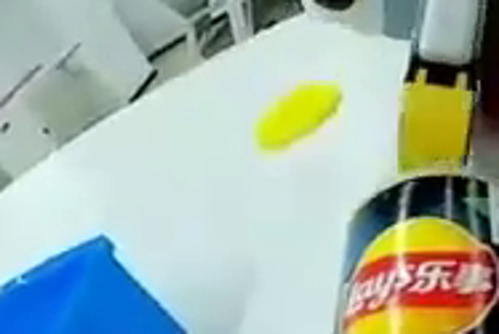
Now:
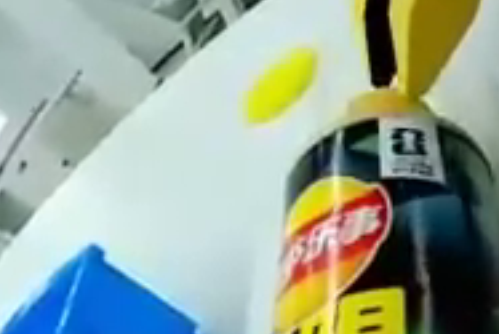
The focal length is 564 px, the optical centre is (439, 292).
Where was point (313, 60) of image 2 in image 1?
[336, 98]
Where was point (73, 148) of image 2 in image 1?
[56, 120]
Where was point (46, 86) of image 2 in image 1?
[43, 53]
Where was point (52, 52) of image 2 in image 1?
[56, 18]
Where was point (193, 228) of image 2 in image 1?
[190, 236]
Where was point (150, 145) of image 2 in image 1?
[151, 141]
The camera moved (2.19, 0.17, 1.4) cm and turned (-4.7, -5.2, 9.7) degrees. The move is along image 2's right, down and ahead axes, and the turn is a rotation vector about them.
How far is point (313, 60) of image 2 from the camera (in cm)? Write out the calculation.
Same point in image 1: (336, 98)
Lens distortion: too large to triangulate
Depth by eye ≈ 37.9 cm
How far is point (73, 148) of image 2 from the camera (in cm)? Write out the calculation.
Same point in image 1: (56, 120)
Lens distortion: too large to triangulate
Depth by eye ≈ 280.7 cm
